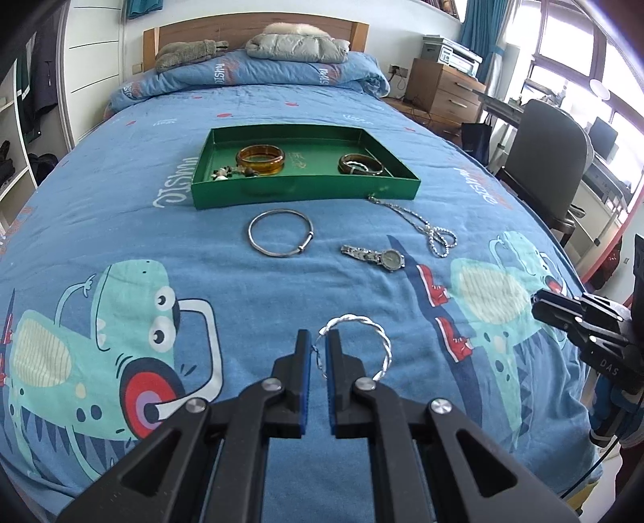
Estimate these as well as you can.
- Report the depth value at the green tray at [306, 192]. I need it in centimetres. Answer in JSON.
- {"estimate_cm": 28.5}
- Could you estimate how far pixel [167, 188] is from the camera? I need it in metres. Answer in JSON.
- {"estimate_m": 0.284}
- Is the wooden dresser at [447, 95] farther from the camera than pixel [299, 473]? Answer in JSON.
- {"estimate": true}
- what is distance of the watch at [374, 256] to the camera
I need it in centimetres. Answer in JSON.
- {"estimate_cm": 24.3}
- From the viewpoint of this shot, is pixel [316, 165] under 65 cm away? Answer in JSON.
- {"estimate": true}
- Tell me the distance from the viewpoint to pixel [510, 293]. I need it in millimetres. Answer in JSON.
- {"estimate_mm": 250}
